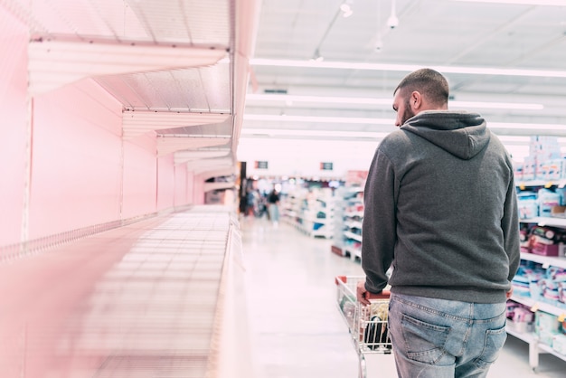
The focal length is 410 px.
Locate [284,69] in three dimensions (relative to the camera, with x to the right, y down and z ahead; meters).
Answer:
(0.04, -3.50, 11.98)

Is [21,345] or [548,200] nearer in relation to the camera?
[21,345]

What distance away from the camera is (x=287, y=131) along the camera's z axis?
15570mm

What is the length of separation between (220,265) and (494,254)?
3.23ft

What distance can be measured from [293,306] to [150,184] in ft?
10.4

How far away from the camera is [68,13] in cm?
107

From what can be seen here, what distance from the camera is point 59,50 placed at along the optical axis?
41.6 inches

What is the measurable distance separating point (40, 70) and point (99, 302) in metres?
0.64

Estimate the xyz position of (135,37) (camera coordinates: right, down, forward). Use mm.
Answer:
(-383, -392, 1061)

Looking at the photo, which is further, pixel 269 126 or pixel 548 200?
pixel 269 126

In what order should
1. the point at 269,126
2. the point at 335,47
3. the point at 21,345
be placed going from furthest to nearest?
the point at 269,126, the point at 335,47, the point at 21,345

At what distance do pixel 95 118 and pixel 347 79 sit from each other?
39.7 feet

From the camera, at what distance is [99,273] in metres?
0.82

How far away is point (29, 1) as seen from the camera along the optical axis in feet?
3.32

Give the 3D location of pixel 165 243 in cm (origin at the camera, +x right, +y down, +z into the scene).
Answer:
(-38, 17, 130)

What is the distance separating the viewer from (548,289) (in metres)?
3.85

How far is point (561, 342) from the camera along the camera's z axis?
3.54 m

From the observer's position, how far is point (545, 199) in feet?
12.9

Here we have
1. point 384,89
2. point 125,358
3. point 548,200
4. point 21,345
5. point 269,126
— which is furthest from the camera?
point 269,126

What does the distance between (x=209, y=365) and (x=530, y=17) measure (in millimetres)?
10148

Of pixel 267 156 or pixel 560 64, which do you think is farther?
pixel 267 156

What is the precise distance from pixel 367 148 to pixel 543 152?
44.2 feet

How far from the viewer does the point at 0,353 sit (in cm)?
73
